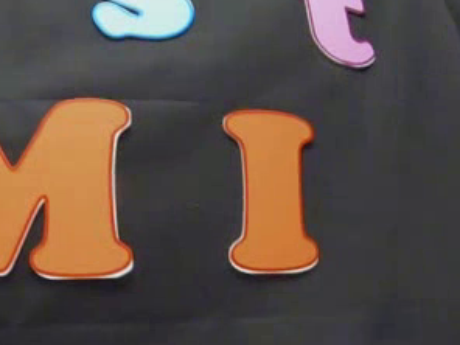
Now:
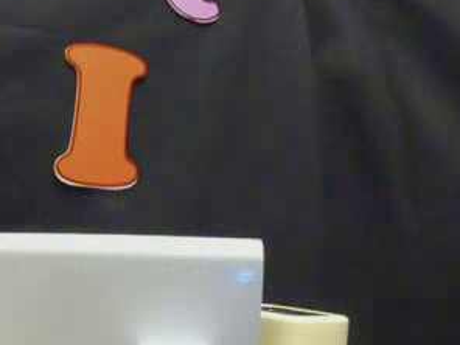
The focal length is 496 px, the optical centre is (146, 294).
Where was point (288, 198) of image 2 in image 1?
out of view
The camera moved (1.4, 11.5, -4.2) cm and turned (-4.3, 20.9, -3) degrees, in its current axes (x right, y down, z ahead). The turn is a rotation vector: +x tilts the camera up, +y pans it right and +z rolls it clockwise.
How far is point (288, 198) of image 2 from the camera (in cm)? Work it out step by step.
In image 1: out of view, so can't triangulate
Depth by eye ≈ 104.7 cm
